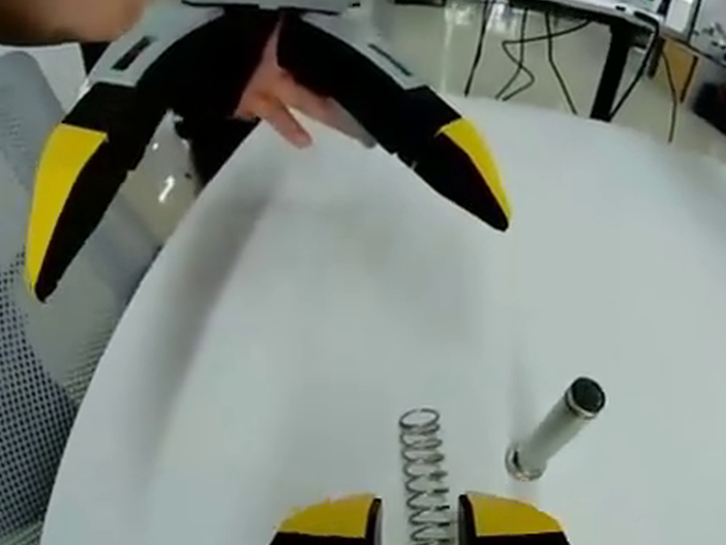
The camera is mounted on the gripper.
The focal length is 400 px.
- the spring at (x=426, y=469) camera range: 0.128 meters
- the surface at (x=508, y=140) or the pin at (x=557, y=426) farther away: the surface at (x=508, y=140)
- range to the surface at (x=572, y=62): 2.680 meters
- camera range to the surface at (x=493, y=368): 0.159 meters
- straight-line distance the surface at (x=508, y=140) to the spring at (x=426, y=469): 0.292 meters
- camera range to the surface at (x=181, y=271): 0.214 meters
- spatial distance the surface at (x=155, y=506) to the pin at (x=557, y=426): 0.148 meters
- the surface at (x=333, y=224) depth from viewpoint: 0.235 meters
